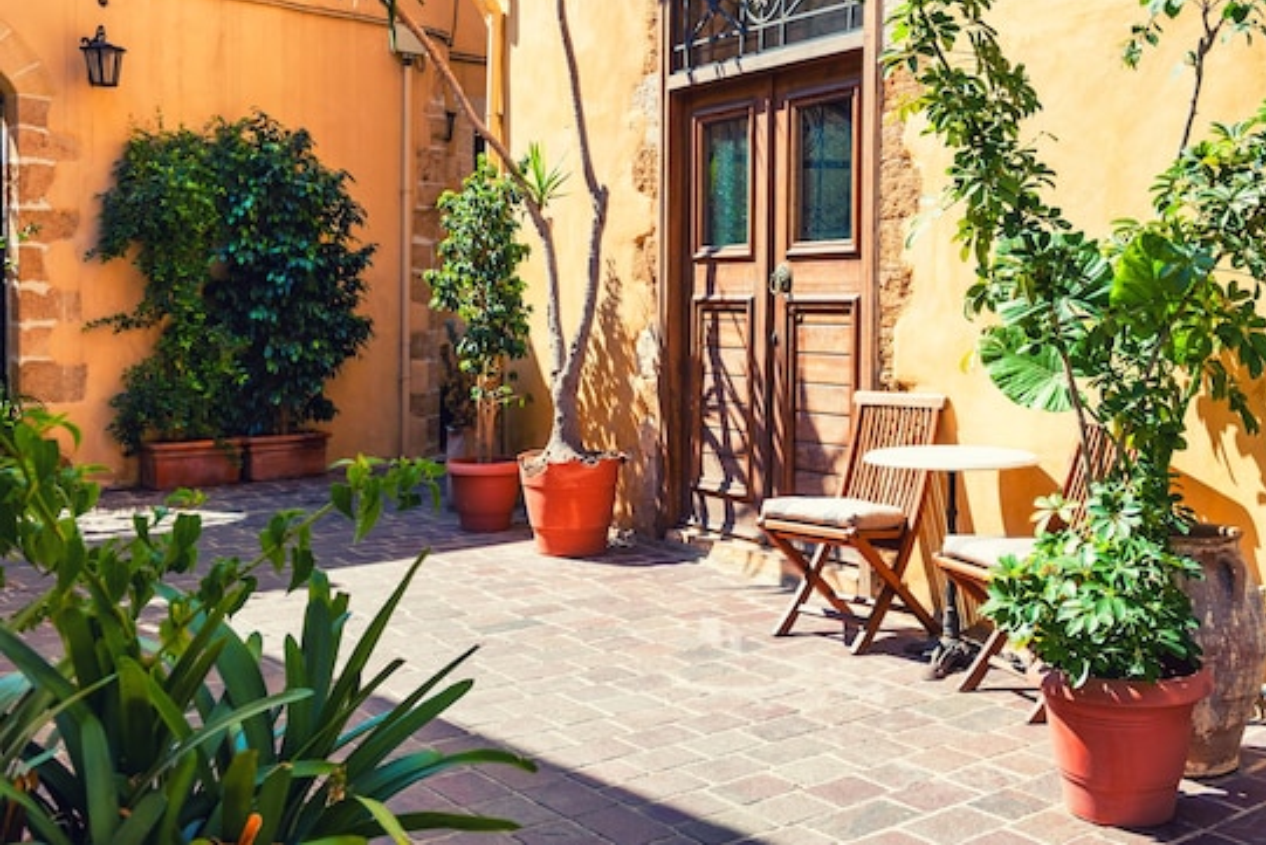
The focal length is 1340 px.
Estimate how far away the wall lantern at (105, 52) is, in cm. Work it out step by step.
Endpoints: (102, 24), (102, 88)
Actual size: about 39.7 cm
Size in the image = 88 - 24 = 64 px
Distance from the camera = focal length * actual size / size in the image = 1340 * 39.7 / 64 = 831.2 cm
